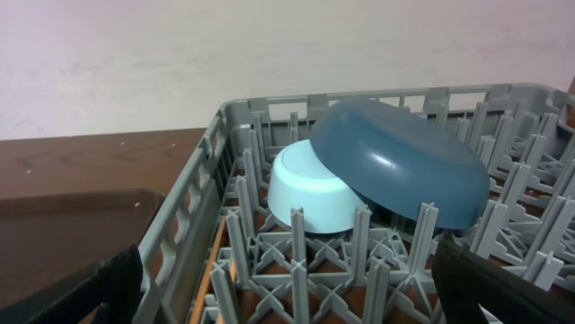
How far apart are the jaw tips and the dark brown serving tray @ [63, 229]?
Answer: Estimated at 39.4 centimetres.
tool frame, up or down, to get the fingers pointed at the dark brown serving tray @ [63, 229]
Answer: The gripper should go down.
